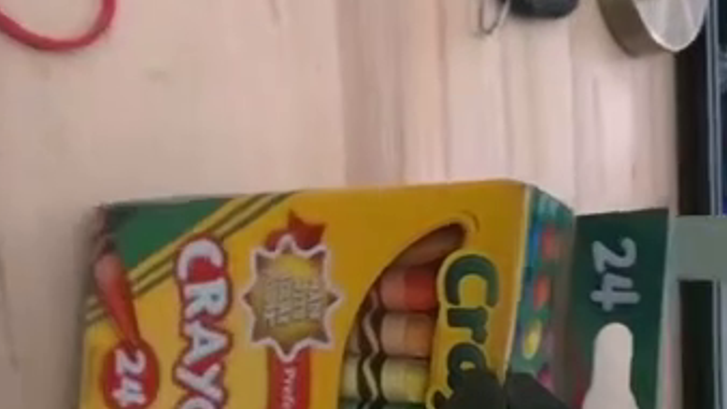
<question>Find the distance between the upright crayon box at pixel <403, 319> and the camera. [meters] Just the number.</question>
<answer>0.114</answer>
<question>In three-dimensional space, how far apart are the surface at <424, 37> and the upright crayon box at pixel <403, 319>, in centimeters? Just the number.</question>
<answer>15.2</answer>
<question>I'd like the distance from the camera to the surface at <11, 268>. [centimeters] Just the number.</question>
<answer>14.8</answer>
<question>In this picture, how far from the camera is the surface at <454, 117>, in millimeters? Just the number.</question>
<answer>254</answer>
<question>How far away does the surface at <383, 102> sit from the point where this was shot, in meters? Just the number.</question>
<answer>0.228</answer>
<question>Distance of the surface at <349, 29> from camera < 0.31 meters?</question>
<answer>Yes.</answer>
